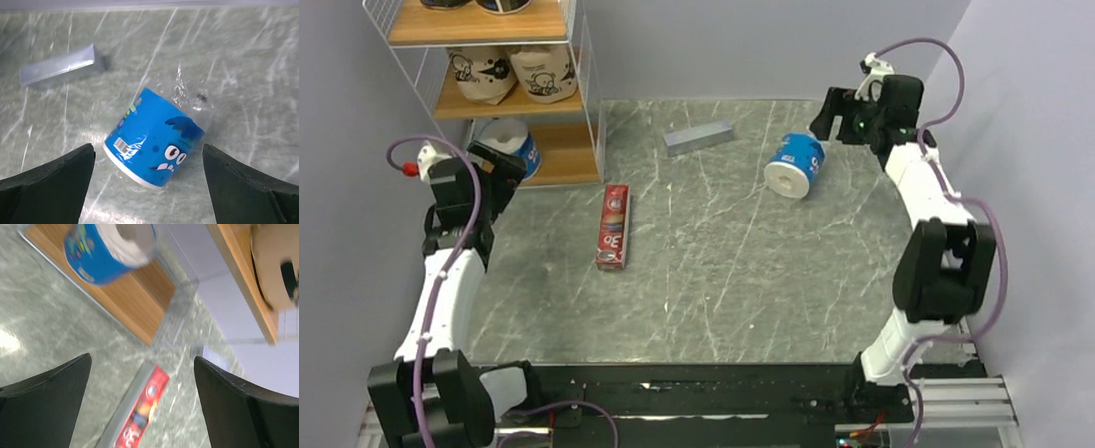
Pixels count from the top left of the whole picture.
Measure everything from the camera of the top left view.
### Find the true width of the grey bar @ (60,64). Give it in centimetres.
5.4 cm or so.

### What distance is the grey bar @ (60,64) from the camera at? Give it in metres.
The depth is 0.390 m.

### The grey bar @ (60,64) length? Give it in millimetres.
180 mm.

